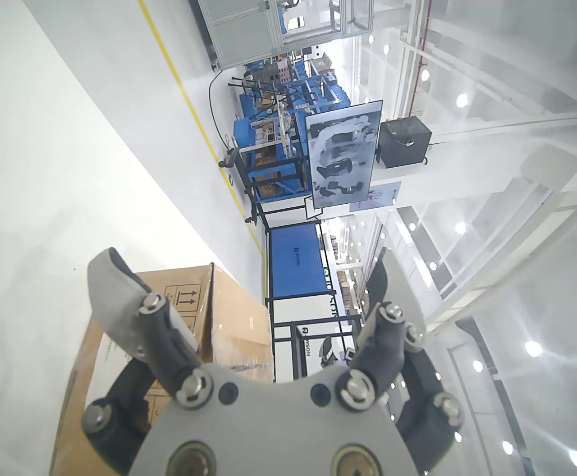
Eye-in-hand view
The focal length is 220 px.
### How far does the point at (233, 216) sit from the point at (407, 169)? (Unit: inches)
~112.3 in

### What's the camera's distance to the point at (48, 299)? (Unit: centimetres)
Looks like 22.0 cm.

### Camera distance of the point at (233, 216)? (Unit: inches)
Depth: 104.3 in.

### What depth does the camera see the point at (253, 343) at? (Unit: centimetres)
Roughly 36.0 cm from the viewpoint.

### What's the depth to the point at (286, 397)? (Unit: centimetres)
Somewhere near 5.5 cm.

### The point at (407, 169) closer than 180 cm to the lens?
No.

